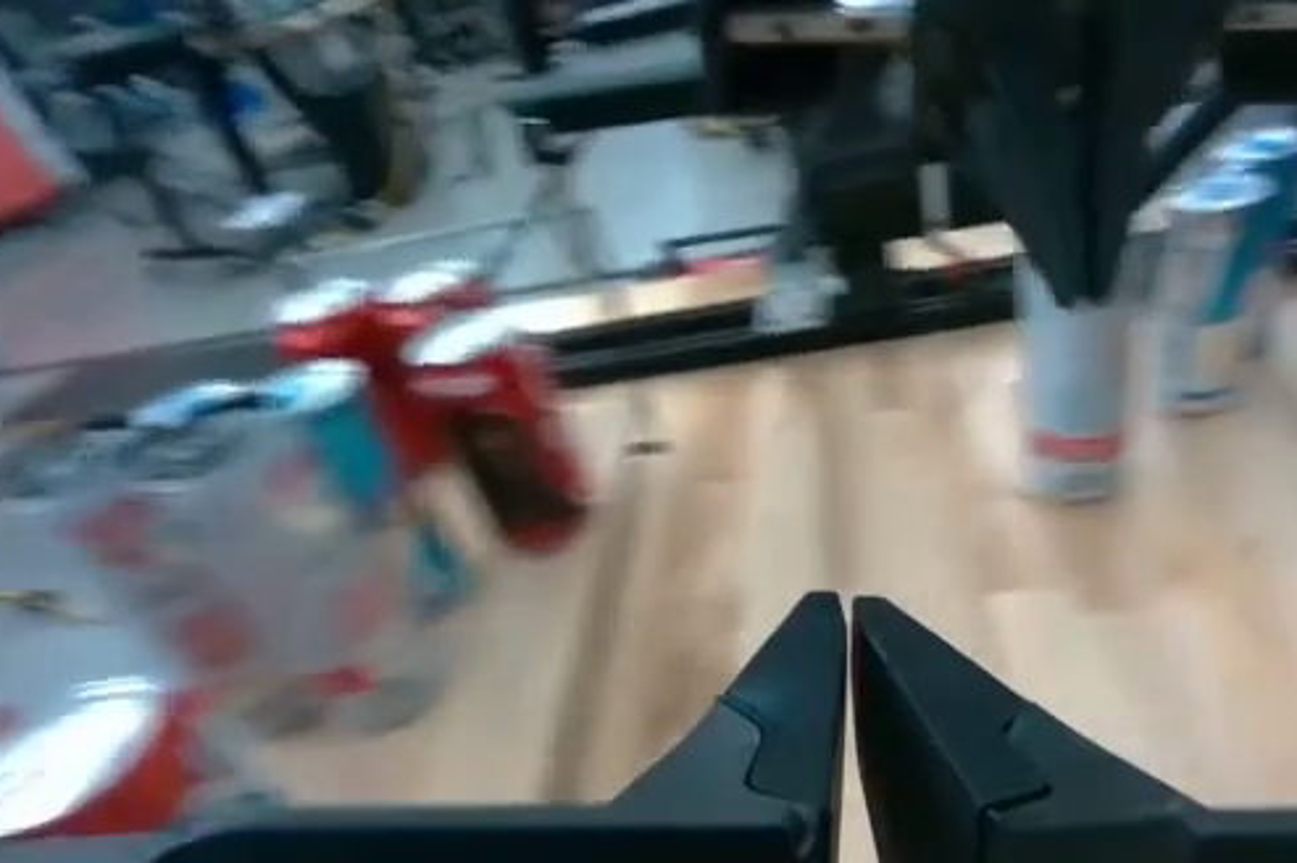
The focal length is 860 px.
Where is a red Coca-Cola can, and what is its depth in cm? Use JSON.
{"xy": [482, 377], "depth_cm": 40.9}
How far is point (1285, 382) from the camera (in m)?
0.537
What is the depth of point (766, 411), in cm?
62.4
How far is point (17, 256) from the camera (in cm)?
454.6
